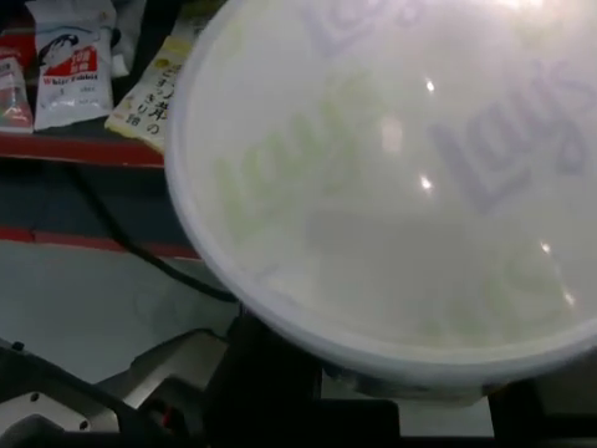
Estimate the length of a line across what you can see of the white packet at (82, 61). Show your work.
Physical size ≈ 11.4 cm
Opposite edges: (40, 65), (110, 60)
Apparent size = √((110 - 40)² + (65 - 60)²) = 70 px
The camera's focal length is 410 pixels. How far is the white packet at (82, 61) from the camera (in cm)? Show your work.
Depth = focal length × physical size / apparent size = 410 × 11.4 / 70 = 66.8 cm
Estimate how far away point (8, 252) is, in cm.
115.0
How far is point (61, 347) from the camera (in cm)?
107.6
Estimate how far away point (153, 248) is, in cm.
103.5
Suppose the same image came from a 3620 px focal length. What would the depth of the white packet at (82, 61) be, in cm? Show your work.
Depth = focal length × physical size / apparent size = 3620 × 11.4 / 70 = 589.5 cm
